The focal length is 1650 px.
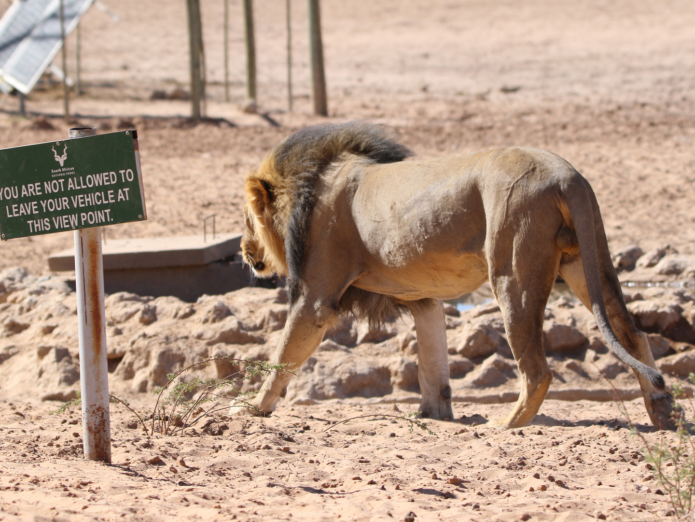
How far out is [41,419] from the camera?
1022 centimetres

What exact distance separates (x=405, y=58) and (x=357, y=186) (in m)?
39.9

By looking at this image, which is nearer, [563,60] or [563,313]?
[563,313]

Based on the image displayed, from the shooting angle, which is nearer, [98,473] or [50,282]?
[98,473]

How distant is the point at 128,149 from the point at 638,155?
20.5m

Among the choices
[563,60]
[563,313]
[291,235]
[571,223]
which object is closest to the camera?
[571,223]

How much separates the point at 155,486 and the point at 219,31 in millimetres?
54404

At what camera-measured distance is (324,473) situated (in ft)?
25.6

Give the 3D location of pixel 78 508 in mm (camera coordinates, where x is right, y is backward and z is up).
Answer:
(-1037, -6381, -955)

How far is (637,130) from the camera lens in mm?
30281

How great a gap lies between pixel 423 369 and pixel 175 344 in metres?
2.61

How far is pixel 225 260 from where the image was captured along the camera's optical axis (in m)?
15.9

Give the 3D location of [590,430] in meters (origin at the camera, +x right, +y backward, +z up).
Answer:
(1.42, -9.60, -0.99)

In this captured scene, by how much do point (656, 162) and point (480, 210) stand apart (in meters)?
17.9

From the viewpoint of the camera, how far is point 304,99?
1589 inches

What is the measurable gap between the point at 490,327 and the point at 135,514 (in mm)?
6486

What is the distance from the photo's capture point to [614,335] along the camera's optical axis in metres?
8.36

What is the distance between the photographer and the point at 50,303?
14282 mm

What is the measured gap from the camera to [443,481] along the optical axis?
7485mm

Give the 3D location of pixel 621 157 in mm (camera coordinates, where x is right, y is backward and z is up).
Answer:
(4483, -26929, 1692)

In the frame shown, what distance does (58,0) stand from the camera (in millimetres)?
37905

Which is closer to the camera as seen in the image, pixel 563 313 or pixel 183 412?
pixel 183 412

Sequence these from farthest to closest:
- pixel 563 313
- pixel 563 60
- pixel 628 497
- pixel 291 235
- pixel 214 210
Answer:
1. pixel 563 60
2. pixel 214 210
3. pixel 563 313
4. pixel 291 235
5. pixel 628 497
